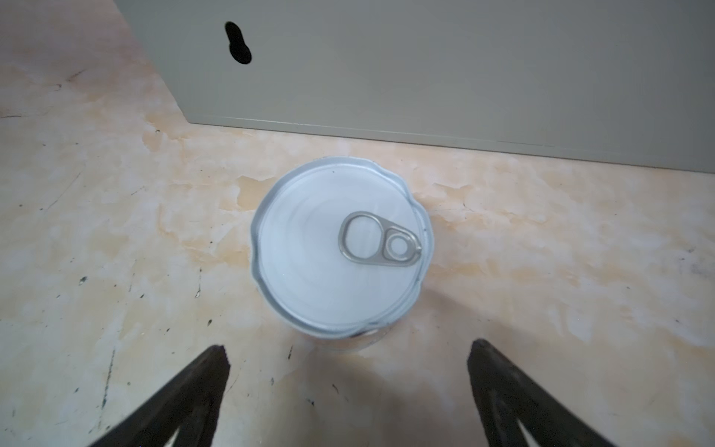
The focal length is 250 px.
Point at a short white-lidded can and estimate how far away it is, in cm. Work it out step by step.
Position in the image: (343, 238)
Edges: (260, 204), (419, 291)
Size in the image = √((419 - 260)² + (291 - 204)²) = 181 px
Actual size ≈ 7.5 cm
Depth = focal length · actual size / size in the image = 250 · 7.5 / 181 = 10.4 cm
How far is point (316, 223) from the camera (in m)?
0.107
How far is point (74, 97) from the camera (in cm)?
24.8
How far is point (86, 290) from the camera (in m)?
0.153
